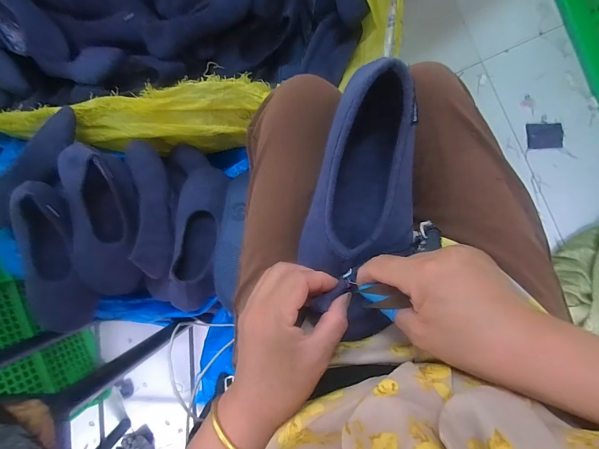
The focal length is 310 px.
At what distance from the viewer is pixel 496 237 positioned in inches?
11.83

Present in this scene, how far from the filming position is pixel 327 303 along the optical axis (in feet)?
0.85

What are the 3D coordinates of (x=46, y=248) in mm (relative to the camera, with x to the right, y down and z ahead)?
(-422, 39, 515)

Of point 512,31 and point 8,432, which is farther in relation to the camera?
point 512,31

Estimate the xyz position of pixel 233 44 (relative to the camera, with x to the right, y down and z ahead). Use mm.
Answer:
(-150, -409, 701)

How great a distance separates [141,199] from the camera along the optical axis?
55.0cm

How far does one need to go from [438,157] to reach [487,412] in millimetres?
229

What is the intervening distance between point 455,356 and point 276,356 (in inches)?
4.73

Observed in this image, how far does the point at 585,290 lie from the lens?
70.2 centimetres

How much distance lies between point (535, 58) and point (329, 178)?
2.691 ft

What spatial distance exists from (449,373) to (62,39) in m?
0.89

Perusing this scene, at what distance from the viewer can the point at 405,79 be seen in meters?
0.24

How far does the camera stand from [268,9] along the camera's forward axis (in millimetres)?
669

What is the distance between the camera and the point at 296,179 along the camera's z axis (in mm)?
312

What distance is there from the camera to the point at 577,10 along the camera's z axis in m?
0.74

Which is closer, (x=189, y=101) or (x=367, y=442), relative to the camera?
(x=367, y=442)

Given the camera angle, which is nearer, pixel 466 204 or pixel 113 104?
pixel 466 204

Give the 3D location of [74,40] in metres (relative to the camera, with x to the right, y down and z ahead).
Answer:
(-0.482, -0.396, 0.662)

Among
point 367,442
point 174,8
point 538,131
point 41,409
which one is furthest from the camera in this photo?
point 538,131

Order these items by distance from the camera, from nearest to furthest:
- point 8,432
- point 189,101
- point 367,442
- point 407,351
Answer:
1. point 367,442
2. point 407,351
3. point 8,432
4. point 189,101

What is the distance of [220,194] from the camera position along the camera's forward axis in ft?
1.88

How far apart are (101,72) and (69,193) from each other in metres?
0.33

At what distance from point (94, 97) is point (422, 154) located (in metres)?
0.60
